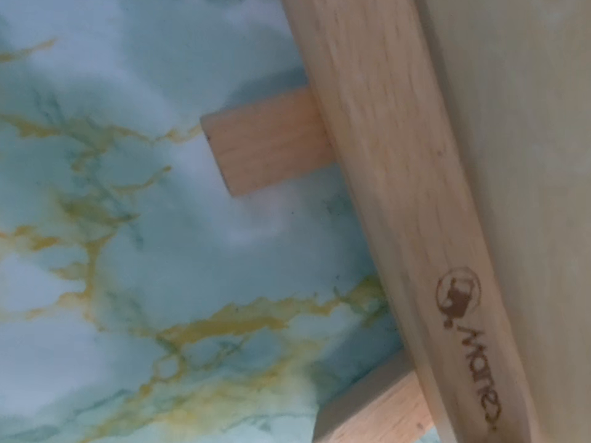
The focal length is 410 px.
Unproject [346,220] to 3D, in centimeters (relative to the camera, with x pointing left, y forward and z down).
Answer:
(-1.6, 12.2, 0.0)

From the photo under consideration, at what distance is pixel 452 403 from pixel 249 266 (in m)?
0.064

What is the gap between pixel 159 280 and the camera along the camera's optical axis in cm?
12.0

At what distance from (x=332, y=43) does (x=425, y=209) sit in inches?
1.39

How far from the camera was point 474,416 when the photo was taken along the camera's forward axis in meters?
0.082

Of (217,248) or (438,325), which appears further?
(217,248)

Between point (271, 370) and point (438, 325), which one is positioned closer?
point (438, 325)

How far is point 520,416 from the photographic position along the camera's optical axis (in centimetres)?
8.1

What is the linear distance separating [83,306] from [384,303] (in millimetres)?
77

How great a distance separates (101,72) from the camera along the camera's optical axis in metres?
0.119

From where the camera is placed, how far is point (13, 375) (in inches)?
4.66

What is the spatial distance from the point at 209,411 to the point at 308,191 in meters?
0.062

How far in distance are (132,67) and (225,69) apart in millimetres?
21

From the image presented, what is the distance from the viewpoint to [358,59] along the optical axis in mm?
83

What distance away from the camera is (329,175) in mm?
122

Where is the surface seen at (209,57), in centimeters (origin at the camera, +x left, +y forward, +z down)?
(2.0, 12.0, -4.0)

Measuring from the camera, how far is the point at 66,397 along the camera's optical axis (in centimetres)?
11.9

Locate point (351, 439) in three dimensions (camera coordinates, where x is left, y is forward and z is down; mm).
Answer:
(-15, 109, 55)

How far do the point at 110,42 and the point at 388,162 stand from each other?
7.7cm

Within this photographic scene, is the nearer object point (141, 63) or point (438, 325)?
point (438, 325)

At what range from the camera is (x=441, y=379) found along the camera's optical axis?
8.3 cm
